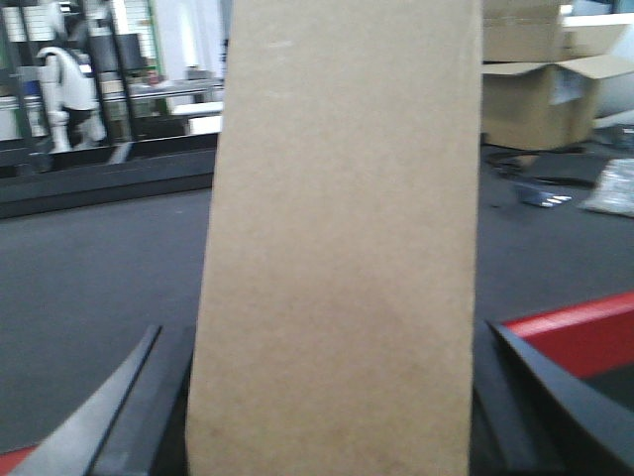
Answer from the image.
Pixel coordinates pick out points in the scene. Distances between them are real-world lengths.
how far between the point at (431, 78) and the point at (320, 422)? approx 7cm
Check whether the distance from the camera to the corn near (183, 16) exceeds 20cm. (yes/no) I can't see the corn here.
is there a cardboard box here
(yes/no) Yes.
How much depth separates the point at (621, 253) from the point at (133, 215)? Roughly 41cm farther from the camera.
